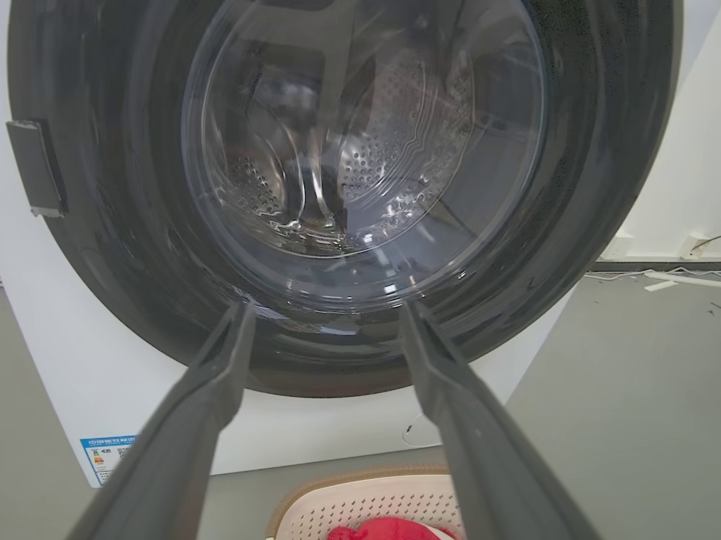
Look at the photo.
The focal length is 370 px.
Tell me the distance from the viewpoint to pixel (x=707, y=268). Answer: Somewhere near 1287 mm.
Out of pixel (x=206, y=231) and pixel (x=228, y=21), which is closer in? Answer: Pixel (x=228, y=21), I think.
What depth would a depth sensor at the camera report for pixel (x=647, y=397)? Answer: About 792 mm from the camera.
